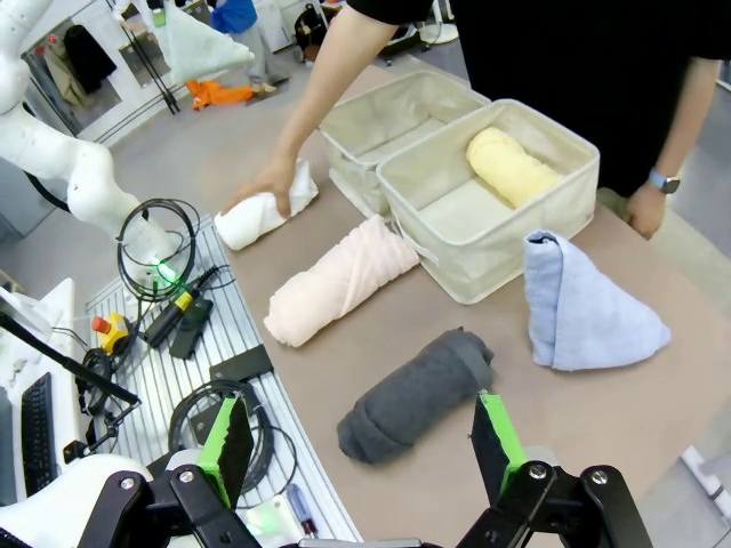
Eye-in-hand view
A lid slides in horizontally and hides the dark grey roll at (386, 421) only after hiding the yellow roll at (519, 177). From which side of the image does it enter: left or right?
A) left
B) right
B
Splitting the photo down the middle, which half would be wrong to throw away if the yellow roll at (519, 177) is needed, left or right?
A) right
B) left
A
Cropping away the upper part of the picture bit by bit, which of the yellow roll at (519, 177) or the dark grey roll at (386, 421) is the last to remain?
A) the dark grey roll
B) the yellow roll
A
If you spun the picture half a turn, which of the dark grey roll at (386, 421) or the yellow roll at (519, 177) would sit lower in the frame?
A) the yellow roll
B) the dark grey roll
A
